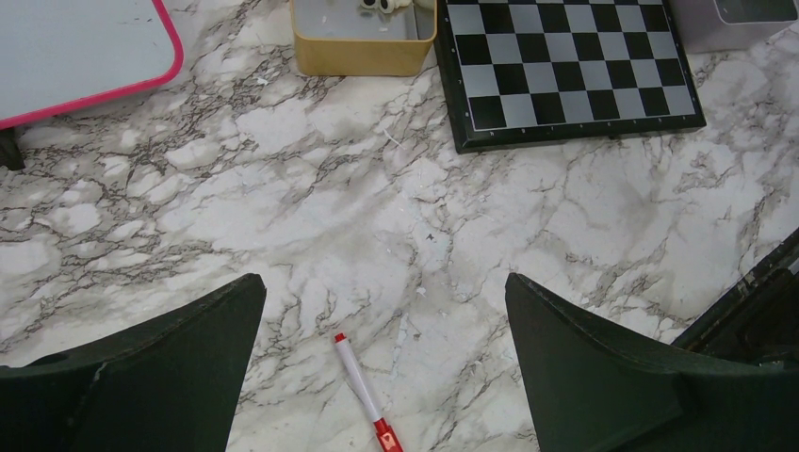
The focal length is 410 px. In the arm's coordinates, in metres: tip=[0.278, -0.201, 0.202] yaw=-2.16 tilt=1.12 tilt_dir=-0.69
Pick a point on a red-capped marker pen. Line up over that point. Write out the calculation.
Red-capped marker pen: at (383, 430)
Going straight down, the gripper lands at: (342, 308)
Error right in the picture ≈ 0.034 m
Error up in the picture ≈ -0.092 m
Picture right, in the arm's axes = (cos(yaw), sin(yaw)) = (cos(-2.16), sin(-2.16)) = (-0.556, -0.831)
Picture up, in the arm's axes = (-sin(yaw), cos(yaw)) = (0.831, -0.556)
Move = error right * picture right + error up * picture up = 0.034 * (-0.556, -0.831) + (-0.092) * (0.831, -0.556) = (-0.095, 0.023) m
Target = tip + move = (0.278, -0.201) + (-0.095, 0.023) = (0.183, -0.178) m
Distance to move = sqrt((-0.095)^2 + 0.023^2) = 0.098 m
Lined up before moving (within 0.02 m)? 0.098 >= 0.02, so no
